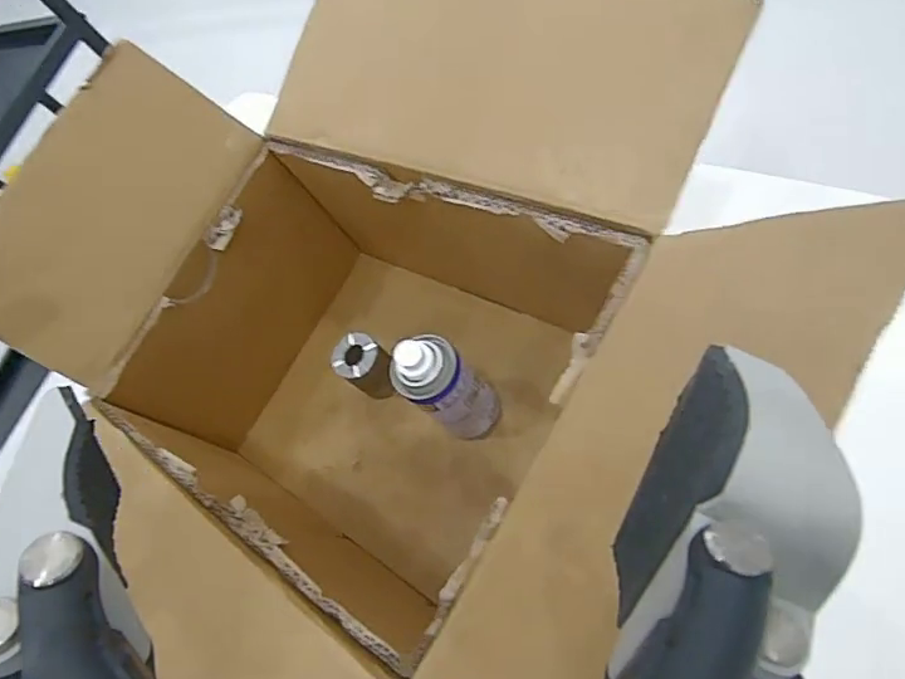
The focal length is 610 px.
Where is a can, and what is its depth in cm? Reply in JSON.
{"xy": [431, 375], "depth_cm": 36.9}
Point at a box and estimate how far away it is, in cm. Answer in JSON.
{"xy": [470, 162], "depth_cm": 34.0}
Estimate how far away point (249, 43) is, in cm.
202.1
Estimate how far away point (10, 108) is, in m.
0.709
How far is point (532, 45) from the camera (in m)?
0.330
